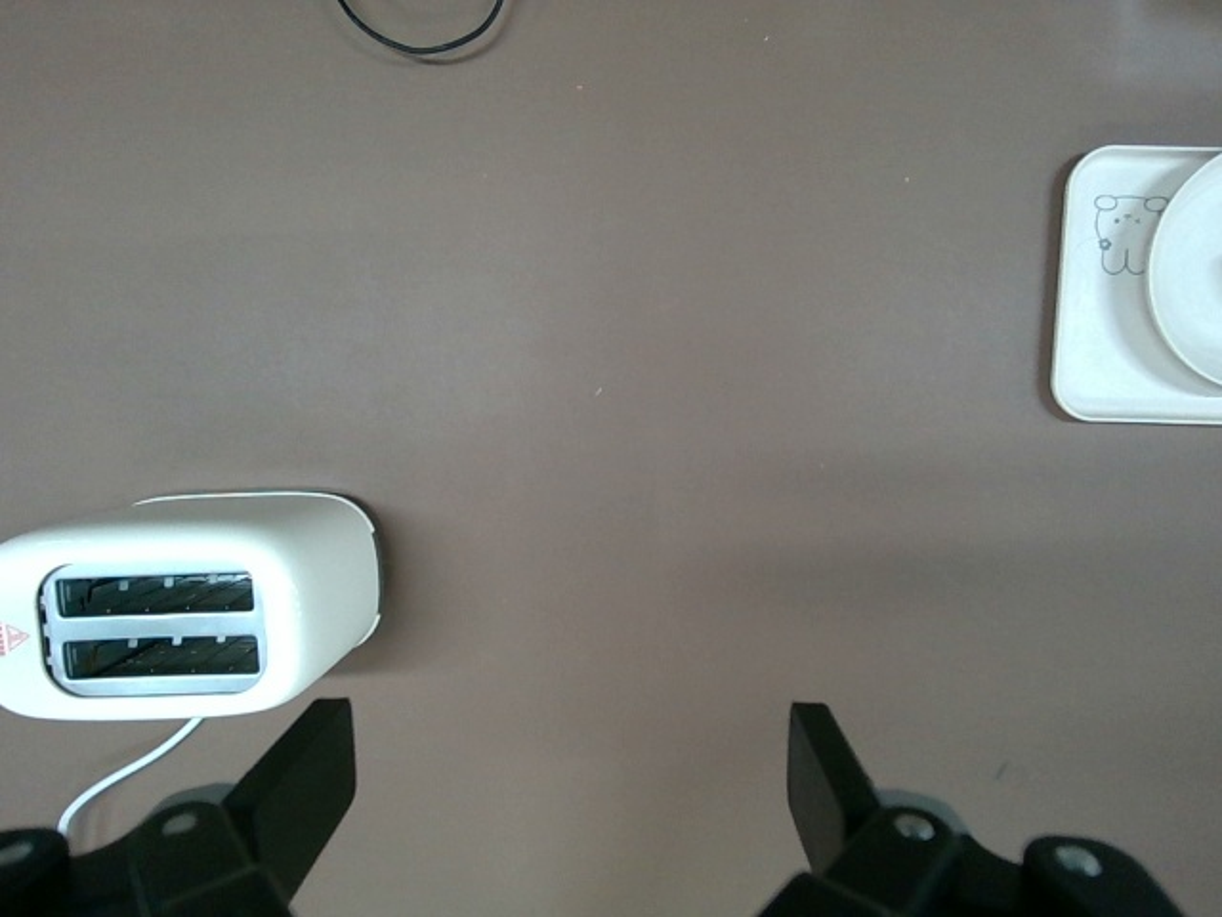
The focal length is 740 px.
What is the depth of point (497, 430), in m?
0.622
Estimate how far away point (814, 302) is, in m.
0.612
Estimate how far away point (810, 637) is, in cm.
63.7
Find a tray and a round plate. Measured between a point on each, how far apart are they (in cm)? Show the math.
Tray: pixel (1117, 373), depth ≈ 61.1 cm
Round plate: pixel (1186, 249), depth ≈ 60.3 cm
Difference across the image ≈ 11.3 cm
Depth difference = 61.1 - 60.3 = 0.8 cm
Distance = √(difference across the image² + depth difference²) = √(11.3² + 0.8²) = 11.3 cm
